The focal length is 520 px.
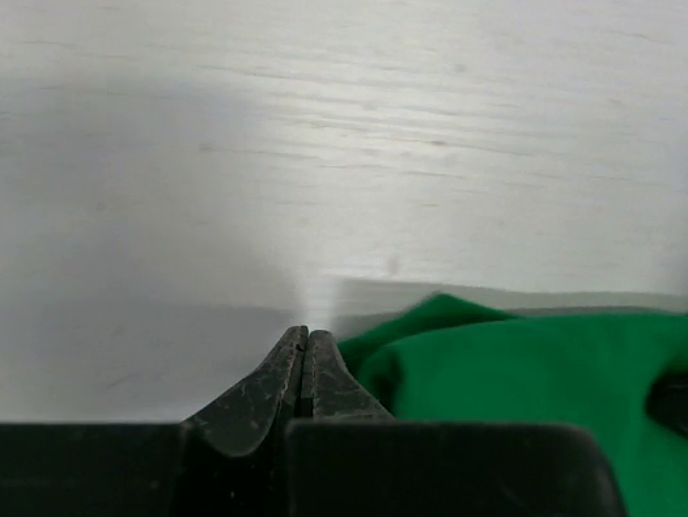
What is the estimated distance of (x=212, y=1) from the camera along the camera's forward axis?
0.144 m

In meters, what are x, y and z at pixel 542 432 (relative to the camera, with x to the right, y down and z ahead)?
(0.014, 0.012, 0.035)

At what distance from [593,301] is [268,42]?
0.476 ft

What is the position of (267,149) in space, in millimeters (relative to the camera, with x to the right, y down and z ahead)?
(-23, -32, 155)

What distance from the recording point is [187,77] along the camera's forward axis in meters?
0.147

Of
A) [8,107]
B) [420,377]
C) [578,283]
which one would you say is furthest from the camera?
[578,283]

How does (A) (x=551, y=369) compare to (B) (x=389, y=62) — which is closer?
(B) (x=389, y=62)

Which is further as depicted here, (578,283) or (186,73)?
(578,283)

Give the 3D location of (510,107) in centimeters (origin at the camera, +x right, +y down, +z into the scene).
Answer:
(5.4, -4.8, 17.0)

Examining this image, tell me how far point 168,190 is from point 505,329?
11.7cm

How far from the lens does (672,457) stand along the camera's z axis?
0.648 feet

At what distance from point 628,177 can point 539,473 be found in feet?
0.593

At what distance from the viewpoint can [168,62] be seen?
0.474ft

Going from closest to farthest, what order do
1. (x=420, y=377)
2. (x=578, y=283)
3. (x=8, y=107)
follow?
(x=8, y=107), (x=420, y=377), (x=578, y=283)

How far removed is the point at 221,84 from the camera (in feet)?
0.488

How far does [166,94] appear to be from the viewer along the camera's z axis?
14.6 cm

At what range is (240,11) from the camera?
0.146m

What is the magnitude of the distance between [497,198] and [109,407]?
0.145 metres

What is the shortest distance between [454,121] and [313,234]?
0.058 metres

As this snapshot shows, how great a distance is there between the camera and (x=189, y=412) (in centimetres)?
16.7

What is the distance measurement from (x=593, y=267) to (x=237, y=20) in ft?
0.480

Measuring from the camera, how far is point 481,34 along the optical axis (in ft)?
0.533

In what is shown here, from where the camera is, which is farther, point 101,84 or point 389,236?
point 389,236
